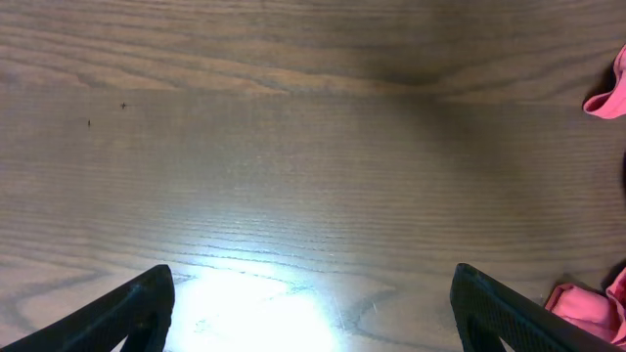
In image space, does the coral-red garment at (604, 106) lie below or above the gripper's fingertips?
above
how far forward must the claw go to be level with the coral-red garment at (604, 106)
8.2 inches
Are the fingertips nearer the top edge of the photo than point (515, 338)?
yes
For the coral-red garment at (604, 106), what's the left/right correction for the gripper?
right by 10.2 inches
